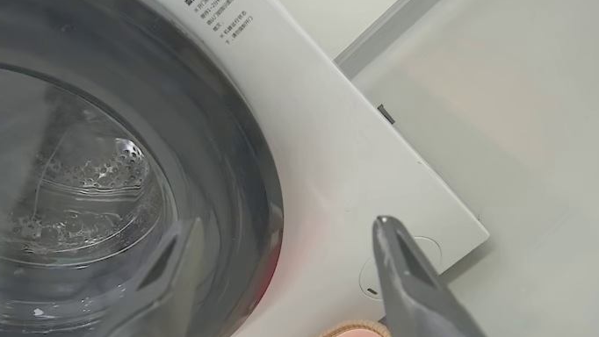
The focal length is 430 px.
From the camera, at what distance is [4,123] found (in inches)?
15.51

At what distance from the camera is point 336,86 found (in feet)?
1.329

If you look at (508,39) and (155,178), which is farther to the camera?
(508,39)

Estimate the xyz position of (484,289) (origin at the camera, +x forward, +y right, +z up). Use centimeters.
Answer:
(54.0, 23.7, -15.4)

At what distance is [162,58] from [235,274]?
217 millimetres

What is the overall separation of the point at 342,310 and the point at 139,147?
0.314m

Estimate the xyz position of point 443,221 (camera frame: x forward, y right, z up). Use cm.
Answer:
(51.2, 17.1, -6.3)

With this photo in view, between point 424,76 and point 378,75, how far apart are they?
0.162m

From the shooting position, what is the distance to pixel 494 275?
1.777 feet

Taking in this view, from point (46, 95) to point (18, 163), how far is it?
0.090m

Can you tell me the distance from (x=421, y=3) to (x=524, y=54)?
0.362 metres

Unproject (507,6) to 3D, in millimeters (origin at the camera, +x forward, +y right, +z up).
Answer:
(853, 391, 303)

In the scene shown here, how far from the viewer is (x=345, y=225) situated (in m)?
0.478

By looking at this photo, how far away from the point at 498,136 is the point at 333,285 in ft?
1.190

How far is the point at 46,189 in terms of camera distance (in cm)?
44.3

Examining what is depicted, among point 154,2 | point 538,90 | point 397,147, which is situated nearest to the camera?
point 154,2

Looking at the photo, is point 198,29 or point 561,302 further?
point 561,302

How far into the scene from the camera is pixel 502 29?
82.2cm

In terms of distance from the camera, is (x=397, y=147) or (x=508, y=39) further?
(x=508, y=39)

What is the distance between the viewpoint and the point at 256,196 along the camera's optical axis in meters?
0.402

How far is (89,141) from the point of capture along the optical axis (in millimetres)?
424

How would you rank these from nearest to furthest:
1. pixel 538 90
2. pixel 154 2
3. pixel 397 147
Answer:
pixel 154 2 → pixel 397 147 → pixel 538 90

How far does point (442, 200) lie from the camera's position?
49.9cm
